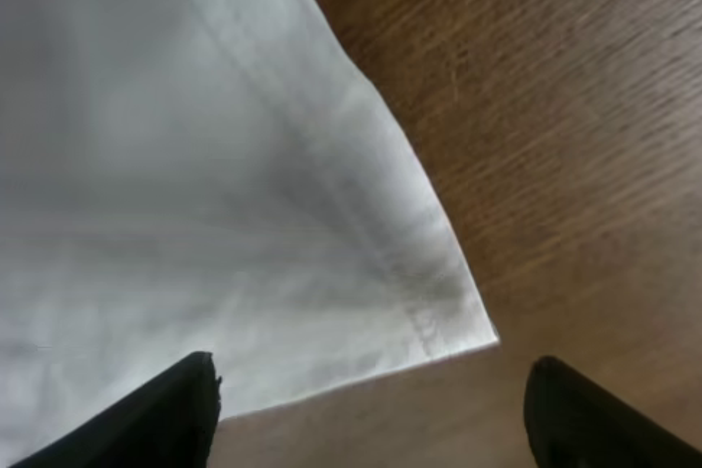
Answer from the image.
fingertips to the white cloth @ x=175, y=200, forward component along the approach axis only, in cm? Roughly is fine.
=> 3
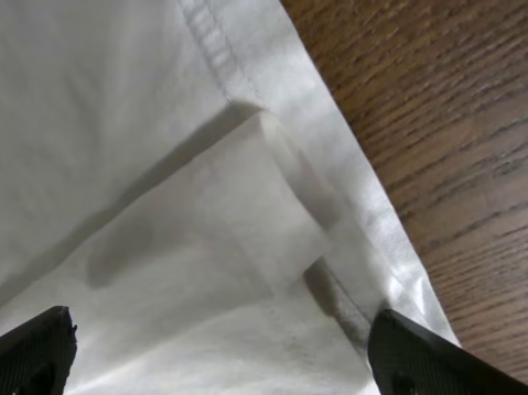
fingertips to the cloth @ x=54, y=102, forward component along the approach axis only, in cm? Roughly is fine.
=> 4
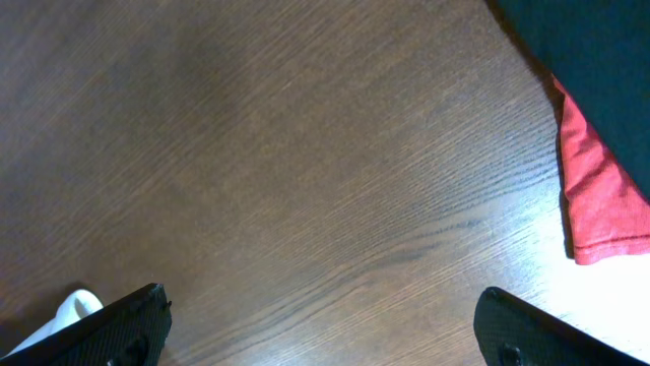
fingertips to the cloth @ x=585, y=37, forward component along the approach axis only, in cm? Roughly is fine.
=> 15
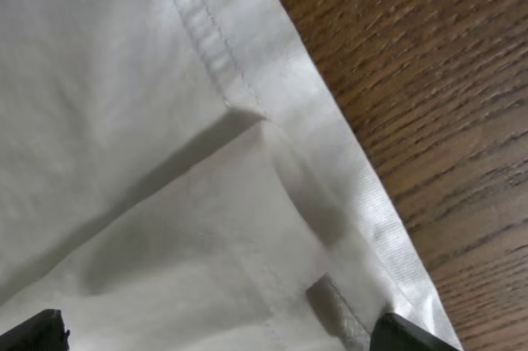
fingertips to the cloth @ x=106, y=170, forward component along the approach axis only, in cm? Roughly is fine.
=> 3
